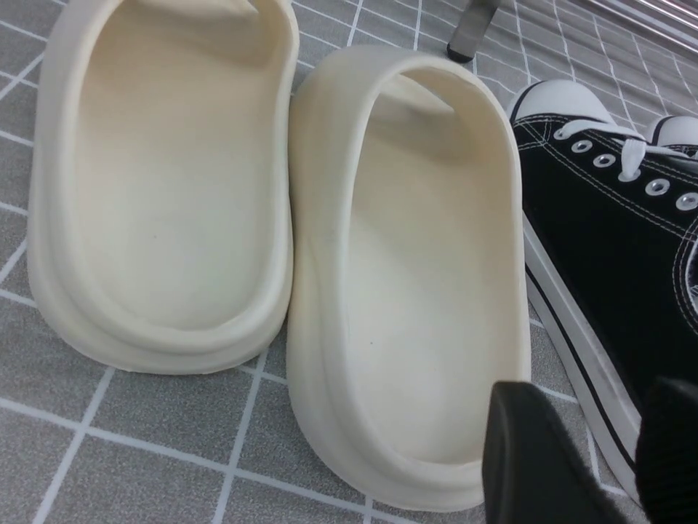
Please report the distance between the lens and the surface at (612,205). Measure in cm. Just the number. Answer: 29.0
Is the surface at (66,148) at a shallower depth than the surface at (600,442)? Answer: yes
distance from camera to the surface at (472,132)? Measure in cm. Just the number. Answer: 29.7
